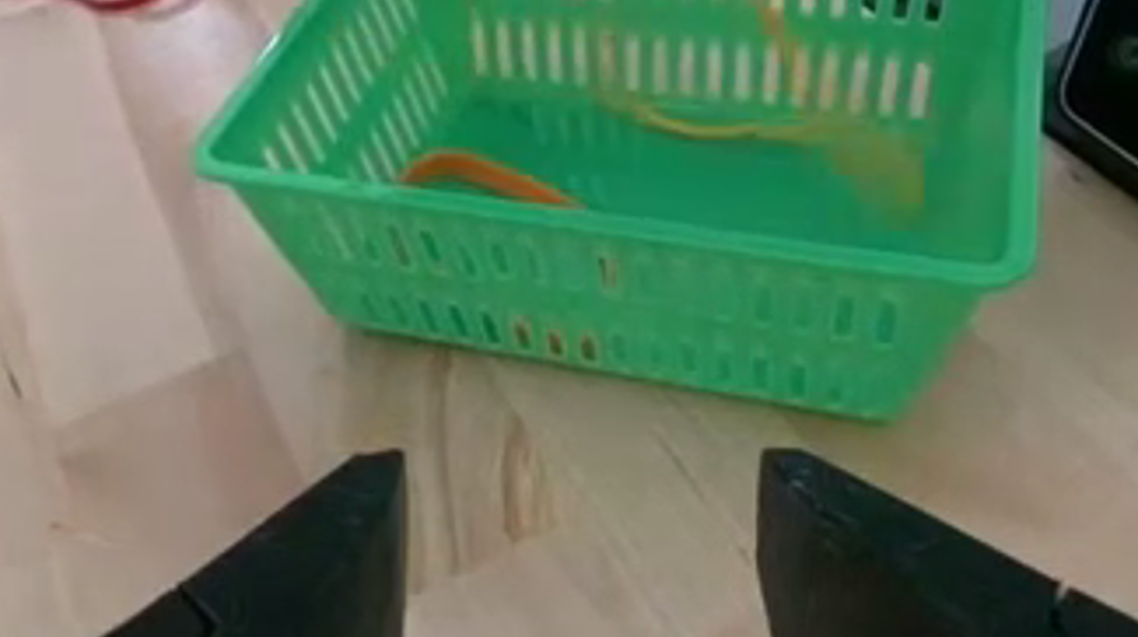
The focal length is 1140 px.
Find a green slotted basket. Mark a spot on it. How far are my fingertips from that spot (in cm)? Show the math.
Where the fingertips would meet: pixel (590, 509), depth ~ 11.0 cm
Green slotted basket: pixel (653, 271), depth ~ 20.1 cm
Ahead = object depth - fingertip depth = 20.1 - 11.0 = 9.1 cm
Right of the fingertips ~ 1.9 cm
Down from the fingertips ~ -2.6 cm
Distance = sqrt(ahead**2 + right**2 + down**2) = sqrt(9.1**2 + 1.9**2 + (-2.6)**2) = 9.7 cm
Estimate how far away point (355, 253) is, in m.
0.227
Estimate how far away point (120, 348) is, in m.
0.270
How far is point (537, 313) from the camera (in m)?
0.227
